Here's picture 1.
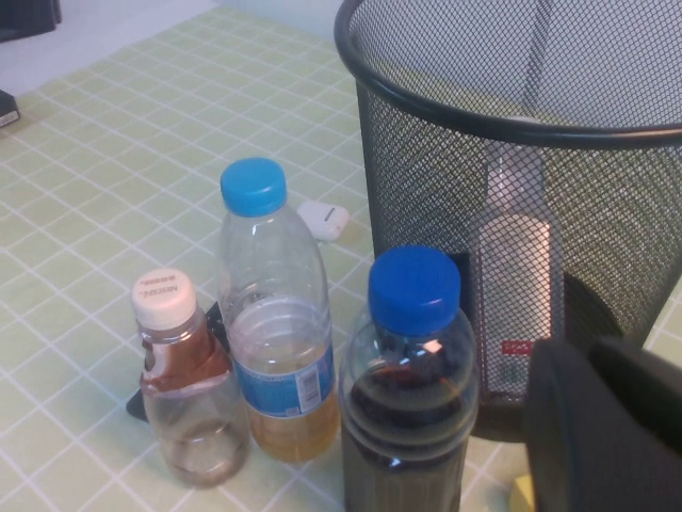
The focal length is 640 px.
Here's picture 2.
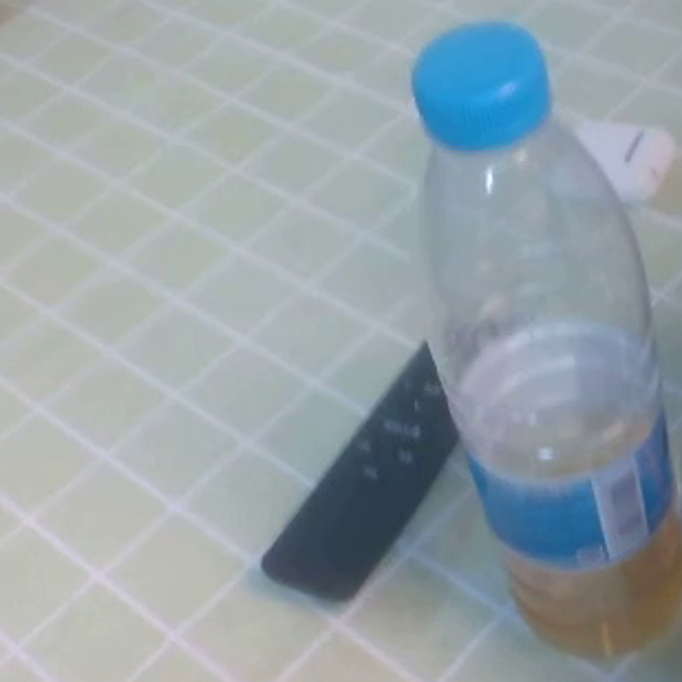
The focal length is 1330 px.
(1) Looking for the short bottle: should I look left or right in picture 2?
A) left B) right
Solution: B
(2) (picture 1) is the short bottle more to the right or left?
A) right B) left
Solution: B
